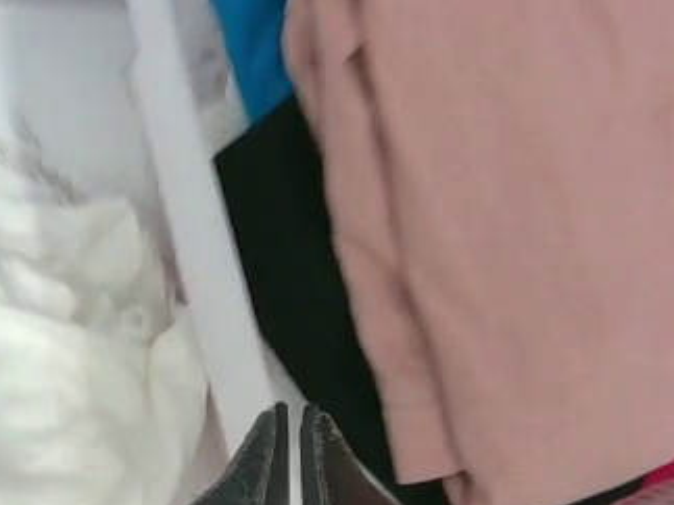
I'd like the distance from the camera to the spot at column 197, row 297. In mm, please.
230 mm
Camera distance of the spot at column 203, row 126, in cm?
28.2 cm
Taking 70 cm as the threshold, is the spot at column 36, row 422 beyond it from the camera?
no
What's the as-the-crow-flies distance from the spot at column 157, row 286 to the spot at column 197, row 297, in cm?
11.6 cm
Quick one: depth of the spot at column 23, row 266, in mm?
315 mm
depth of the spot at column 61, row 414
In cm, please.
30.0 cm
